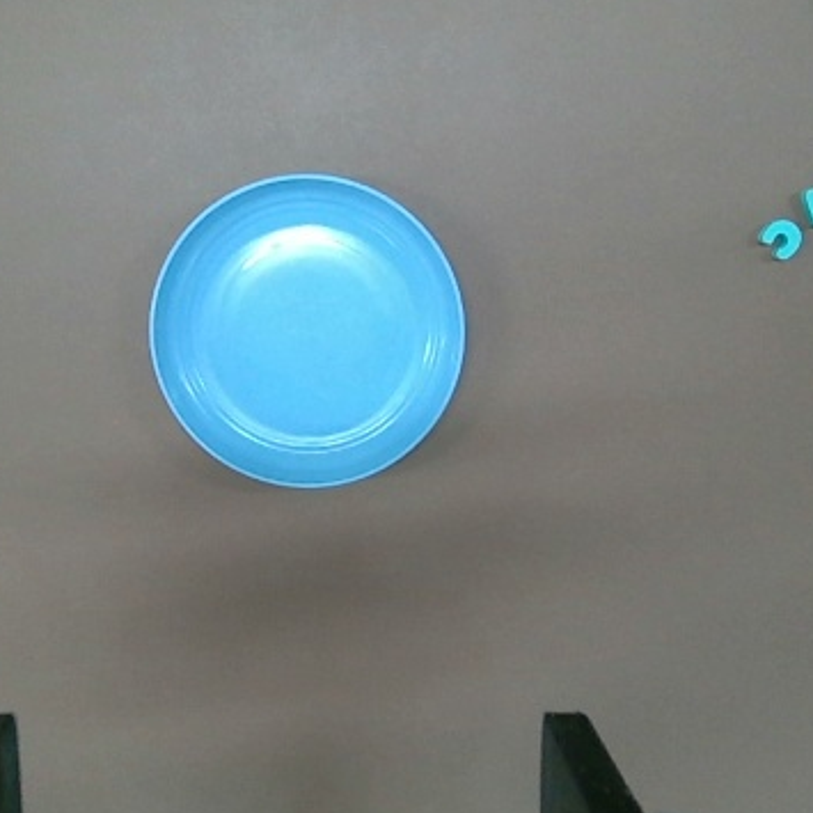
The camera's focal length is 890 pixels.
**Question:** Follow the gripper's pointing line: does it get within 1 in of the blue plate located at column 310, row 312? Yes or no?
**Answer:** no

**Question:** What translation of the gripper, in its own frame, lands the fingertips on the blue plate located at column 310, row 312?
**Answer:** 0.4 in to the left, 3.2 in up, 16.4 in forward

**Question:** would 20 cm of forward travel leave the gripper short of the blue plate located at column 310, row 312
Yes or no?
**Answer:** yes

